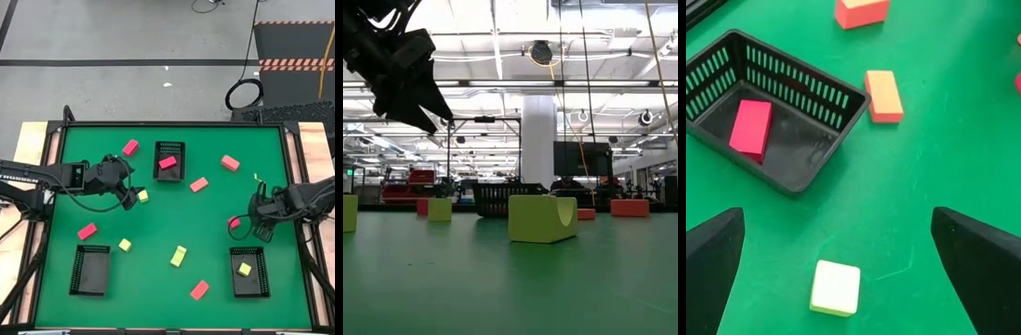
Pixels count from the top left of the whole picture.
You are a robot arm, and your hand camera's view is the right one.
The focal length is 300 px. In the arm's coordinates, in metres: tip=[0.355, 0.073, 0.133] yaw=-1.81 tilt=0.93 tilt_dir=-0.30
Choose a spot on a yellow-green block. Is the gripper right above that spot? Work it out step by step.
Yellow-green block: at (836, 288)
Where the gripper would land: (813, 289)
Offset right in the picture ≈ 0.015 m
Offset up in the picture ≈ 0.002 m
Picture right, in the arm's axes = (cos(yaw), sin(yaw)) = (cos(-1.81), sin(-1.81)) = (-0.237, -0.972)
Picture up, in the arm's axes = (-sin(yaw), cos(yaw)) = (0.972, -0.237)
Move = offset right × picture right + offset up × picture up = 0.015 × (-0.237, -0.972) + 0.002 × (0.972, -0.237) = (-0.002, -0.015) m
New position = tip + move = (0.355, 0.073) + (-0.002, -0.015) = (0.353, 0.058) m
Distance to move = √((-0.002)² + (-0.015)²) = 0.015 m
Lined up (within 0.02 m)? 0.015 < 0.02, so yes
